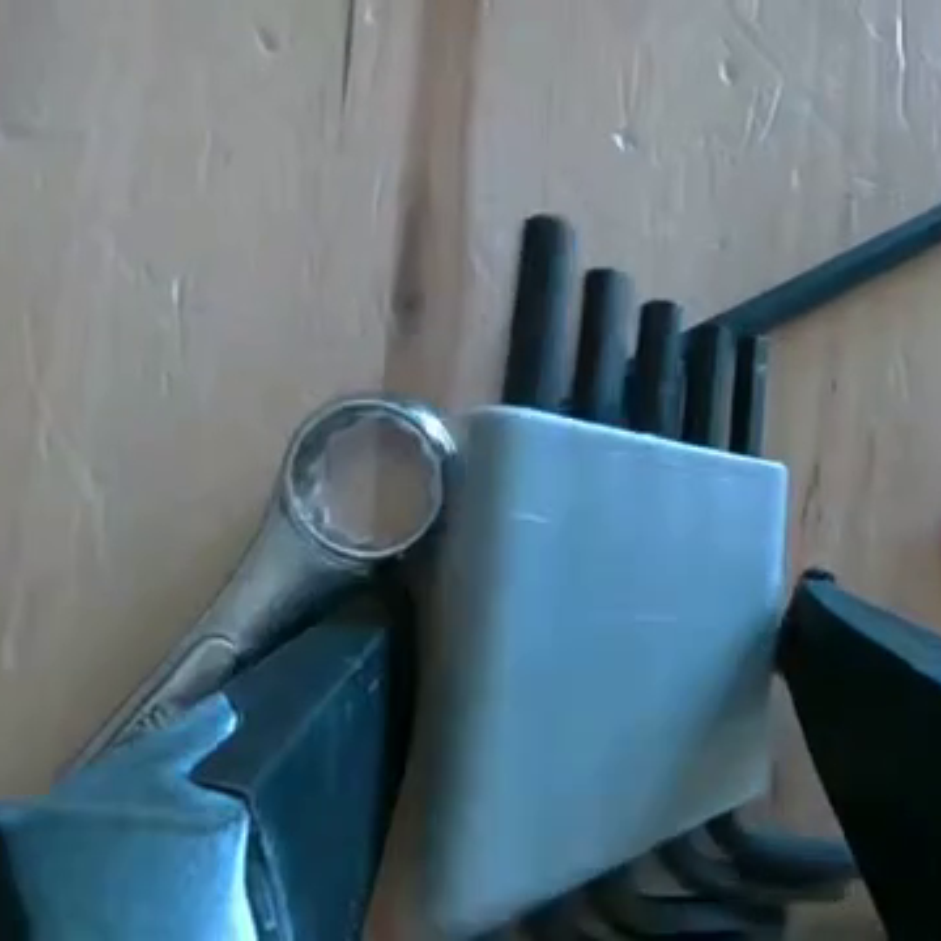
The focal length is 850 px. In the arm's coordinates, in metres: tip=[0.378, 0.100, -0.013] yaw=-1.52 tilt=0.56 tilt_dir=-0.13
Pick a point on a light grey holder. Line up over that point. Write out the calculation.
Light grey holder: pixel (602, 628)
Spot straight below the gripper: (607, 620)
Gap right in the picture: about -0.005 m
Gap up in the picture: about -0.002 m
Picture right, in the arm's axes = (cos(yaw), sin(yaw)) = (cos(-1.52), sin(-1.52)) = (0.051, -0.999)
Picture up, in the arm's axes = (-sin(yaw), cos(yaw)) = (0.999, 0.051)
Move = gap right * picture right + gap up * picture up = -0.005 * (0.051, -0.999) + (-0.002) * (0.999, 0.051) = (-0.002, 0.005) m
New position = tip + move = (0.378, 0.100) + (-0.002, 0.005) = (0.376, 0.105) m
Length of the move = sqrt((-0.002)^2 + 0.005^2) = 0.005 m
Lined up before the move (within 0.02 m)? 0.005 < 0.02, so yes
